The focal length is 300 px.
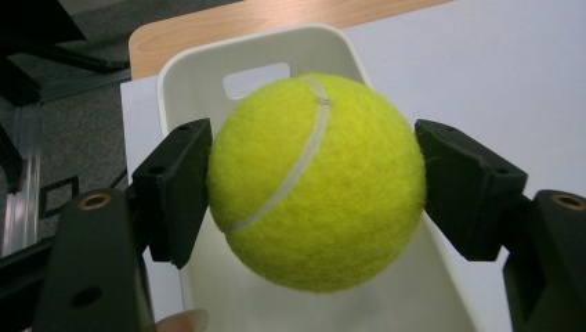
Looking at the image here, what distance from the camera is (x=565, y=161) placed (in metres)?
0.221

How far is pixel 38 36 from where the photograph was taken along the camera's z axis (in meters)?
1.015

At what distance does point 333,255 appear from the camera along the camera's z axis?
0.067 meters

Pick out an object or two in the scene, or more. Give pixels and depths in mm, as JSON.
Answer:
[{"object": "bin", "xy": [277, 49], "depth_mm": 168}]

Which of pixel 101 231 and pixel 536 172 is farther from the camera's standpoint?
pixel 536 172

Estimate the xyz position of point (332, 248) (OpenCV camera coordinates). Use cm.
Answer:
(0.9, 1.8, 6.6)

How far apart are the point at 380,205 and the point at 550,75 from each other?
289 millimetres

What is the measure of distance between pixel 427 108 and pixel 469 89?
0.043 m

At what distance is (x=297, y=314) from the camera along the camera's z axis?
18.3 centimetres

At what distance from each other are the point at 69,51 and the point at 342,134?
4.423ft

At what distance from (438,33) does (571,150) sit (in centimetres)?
14.5

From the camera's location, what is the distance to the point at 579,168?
0.218 m

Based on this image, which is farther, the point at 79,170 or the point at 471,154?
the point at 79,170

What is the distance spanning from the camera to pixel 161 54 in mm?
314

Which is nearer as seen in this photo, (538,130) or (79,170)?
(538,130)

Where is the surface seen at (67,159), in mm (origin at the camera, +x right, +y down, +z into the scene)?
(-765, -22, 1007)

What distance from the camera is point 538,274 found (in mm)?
66

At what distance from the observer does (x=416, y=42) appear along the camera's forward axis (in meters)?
0.276
